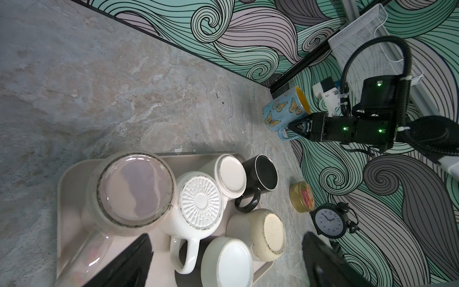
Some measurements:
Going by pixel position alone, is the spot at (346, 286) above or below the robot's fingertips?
Below
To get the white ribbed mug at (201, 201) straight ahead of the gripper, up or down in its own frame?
Down
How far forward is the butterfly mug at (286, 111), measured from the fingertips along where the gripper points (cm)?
Approximately 37.7 cm
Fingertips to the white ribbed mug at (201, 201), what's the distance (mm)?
Approximately 153 mm
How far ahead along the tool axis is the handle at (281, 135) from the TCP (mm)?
Approximately 397 mm
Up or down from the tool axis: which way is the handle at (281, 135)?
Down
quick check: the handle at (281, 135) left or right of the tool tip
Right
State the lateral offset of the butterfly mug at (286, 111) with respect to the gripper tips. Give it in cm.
17.2 cm right
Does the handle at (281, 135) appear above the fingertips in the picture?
Yes
